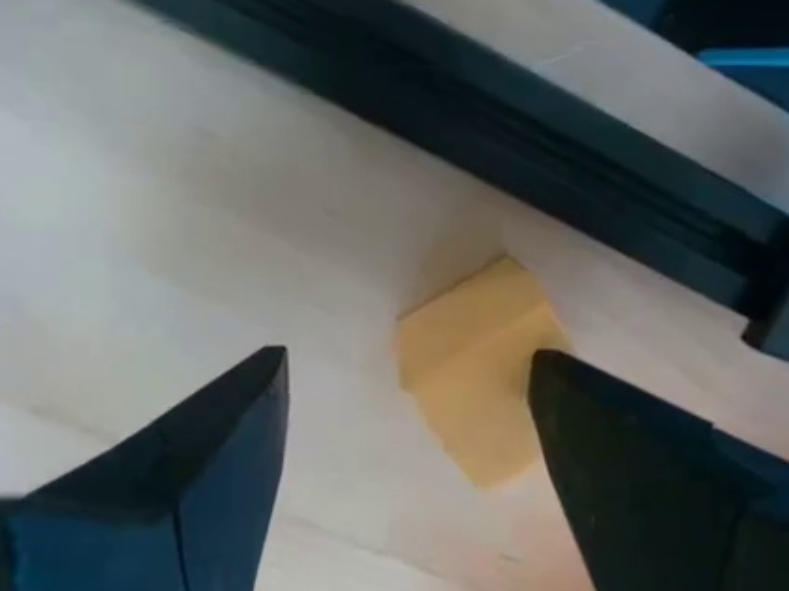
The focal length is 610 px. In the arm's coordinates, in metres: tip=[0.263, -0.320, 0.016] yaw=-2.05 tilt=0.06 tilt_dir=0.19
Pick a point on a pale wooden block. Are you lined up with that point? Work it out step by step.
Pale wooden block: pixel (480, 390)
Going straight down, the gripper lands at: (417, 383)
Gap right in the image ≈ 0.011 m
Gap up in the image ≈ -0.001 m
Image right, in the arm's axes = (cos(yaw), sin(yaw)) = (cos(-2.05), sin(-2.05)) = (-0.461, -0.887)
Image up, in the arm's axes = (-sin(yaw), cos(yaw)) = (0.887, -0.461)
Move = gap right * image right + gap up * image up = 0.011 * (-0.461, -0.887) + (-0.001) * (0.887, -0.461) = (-0.006, -0.009) m
New position = tip + move = (0.263, -0.320) + (-0.006, -0.009) = (0.257, -0.329) m
Distance to move = sqrt((-0.006)^2 + (-0.009)^2) = 0.011 m
Lined up (within 0.02 m)? 0.011 < 0.02, so yes
